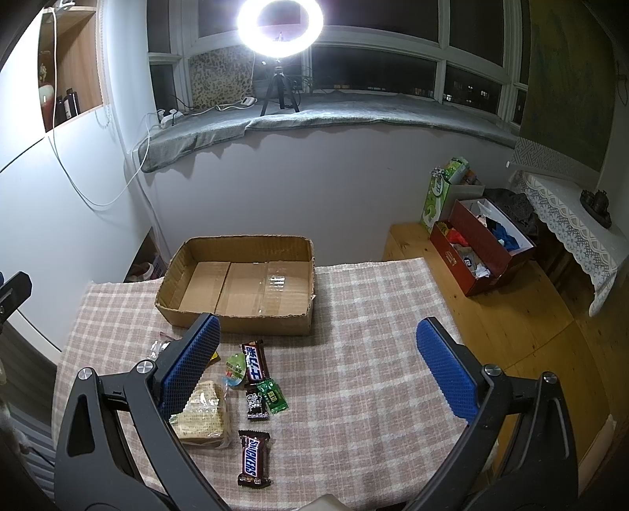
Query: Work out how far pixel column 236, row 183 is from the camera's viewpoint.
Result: 76.3 cm.
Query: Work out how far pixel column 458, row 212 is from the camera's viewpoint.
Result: 75.1 cm.
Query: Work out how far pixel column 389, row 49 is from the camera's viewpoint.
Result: 103.3 cm.
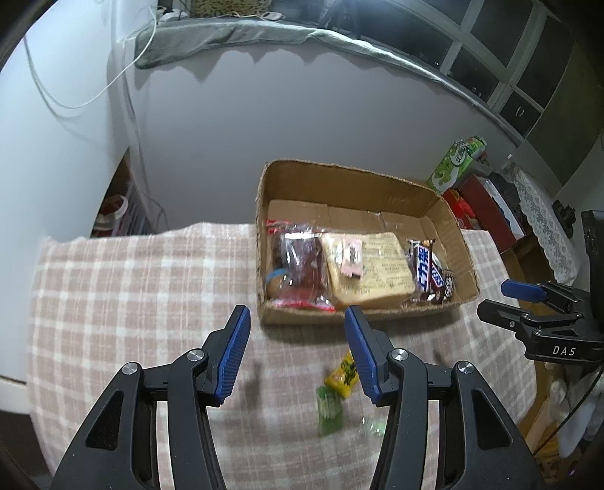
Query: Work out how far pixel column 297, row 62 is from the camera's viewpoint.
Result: 41.8 cm.
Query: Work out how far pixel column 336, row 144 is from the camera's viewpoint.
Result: 66.0 cm.
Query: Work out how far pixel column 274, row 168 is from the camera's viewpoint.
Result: 24.8 cm.
